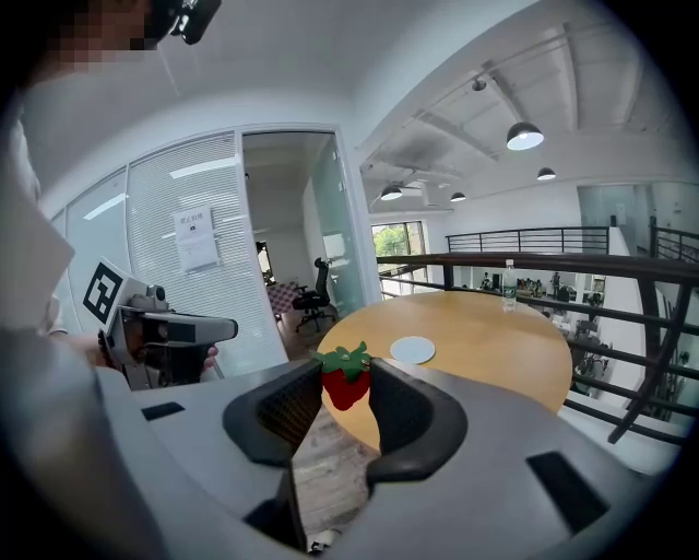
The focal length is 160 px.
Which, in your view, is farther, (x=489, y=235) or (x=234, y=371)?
(x=489, y=235)

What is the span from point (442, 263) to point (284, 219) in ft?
12.79

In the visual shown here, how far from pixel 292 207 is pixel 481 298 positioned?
168.42 inches

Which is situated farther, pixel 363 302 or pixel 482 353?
pixel 363 302

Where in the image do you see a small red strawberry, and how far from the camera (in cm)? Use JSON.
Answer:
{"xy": [347, 396], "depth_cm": 9.9}

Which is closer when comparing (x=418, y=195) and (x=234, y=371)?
(x=234, y=371)

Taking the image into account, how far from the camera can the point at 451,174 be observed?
192.64 inches

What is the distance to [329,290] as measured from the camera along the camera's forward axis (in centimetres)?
272.1

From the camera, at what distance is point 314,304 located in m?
2.65

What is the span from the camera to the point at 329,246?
2.21m

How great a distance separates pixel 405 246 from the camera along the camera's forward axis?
20.859 ft

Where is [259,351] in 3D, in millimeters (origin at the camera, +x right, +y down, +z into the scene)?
(-773, 655, 1233)

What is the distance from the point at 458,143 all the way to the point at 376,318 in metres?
5.30

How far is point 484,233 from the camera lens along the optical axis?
4.66 metres

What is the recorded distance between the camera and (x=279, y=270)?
4047 mm

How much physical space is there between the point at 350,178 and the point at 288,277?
10.764 feet

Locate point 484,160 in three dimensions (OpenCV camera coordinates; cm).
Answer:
(443.6, -378.6, 383.0)

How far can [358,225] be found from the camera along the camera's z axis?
1511mm
